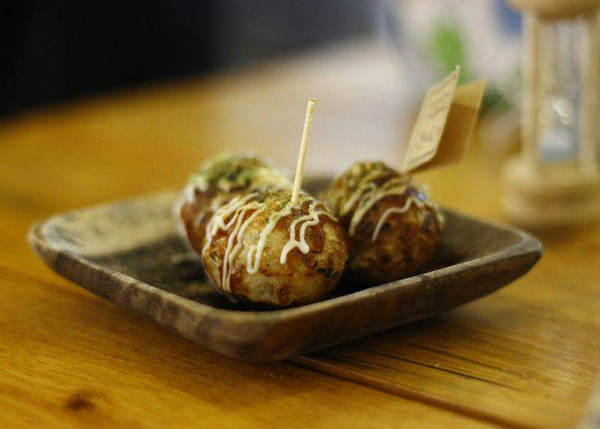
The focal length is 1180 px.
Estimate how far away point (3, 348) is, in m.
0.357
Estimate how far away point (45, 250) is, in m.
0.379
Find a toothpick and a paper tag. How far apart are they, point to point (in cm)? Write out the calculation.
Toothpick: pixel (303, 152), depth ~ 35.8 cm
Paper tag: pixel (444, 123), depth ~ 36.5 cm
Difference across the image ~ 4.5 cm
Depth difference = 36.5 - 35.8 = 0.7 cm
Straight-line distance = sqrt(difference across the image**2 + depth difference**2) = sqrt(4.5**2 + 0.7**2) = 4.6 cm
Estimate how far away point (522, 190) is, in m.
0.478
